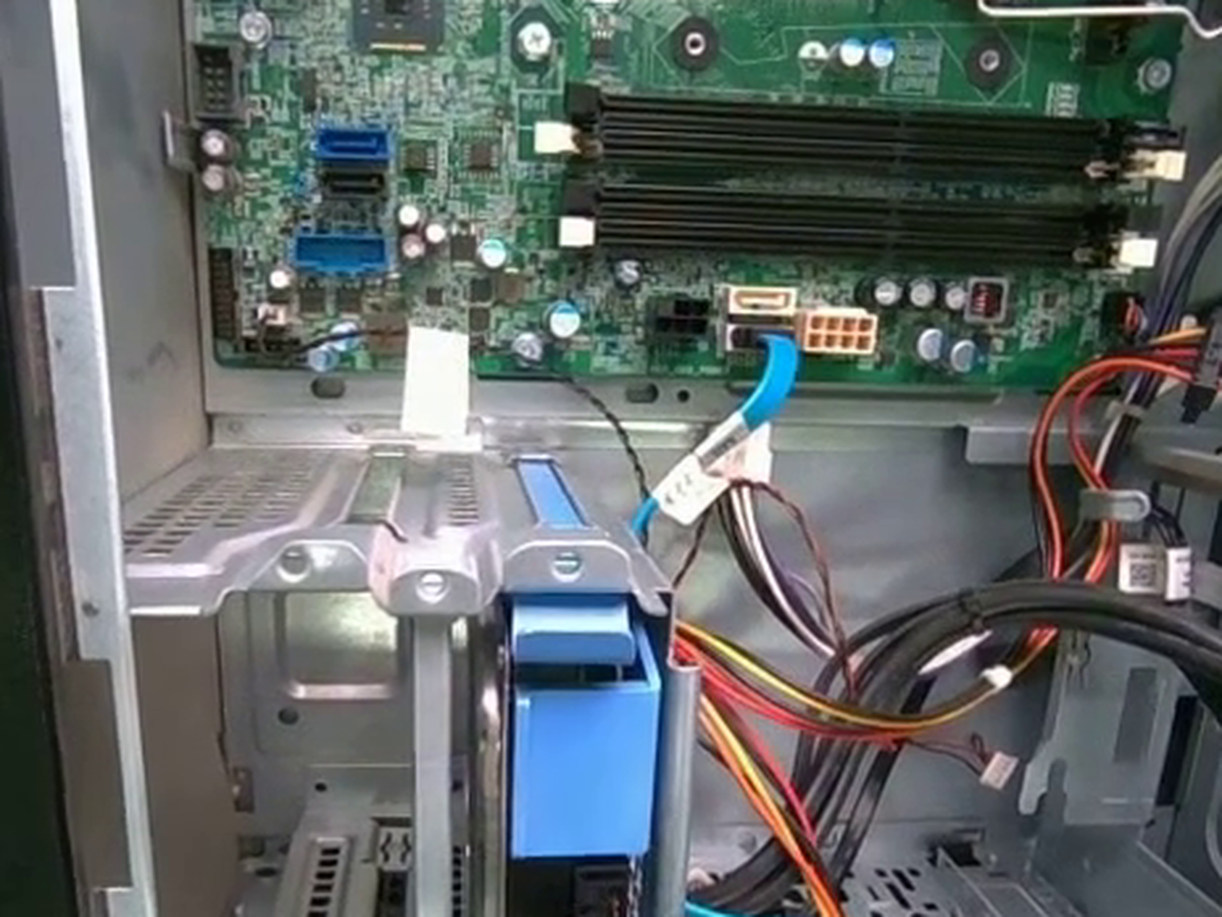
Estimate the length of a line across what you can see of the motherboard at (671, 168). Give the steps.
Physical span ≈ 24.3 cm
Edge pixels: (196, 168), (1178, 168)
Span in the image = 1178 - 196 = 982 px
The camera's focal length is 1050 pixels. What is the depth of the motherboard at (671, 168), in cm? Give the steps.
Depth = focal length * physical span / span in the image = 1050 * 24.3 / 982 = 26.0 cm
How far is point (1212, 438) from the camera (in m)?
0.260
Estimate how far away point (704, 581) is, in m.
0.309
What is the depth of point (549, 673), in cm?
15.0
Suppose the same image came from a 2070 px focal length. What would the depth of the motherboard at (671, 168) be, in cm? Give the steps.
Depth = focal length * physical span / span in the image = 2070 * 24.3 / 982 = 51.2 cm
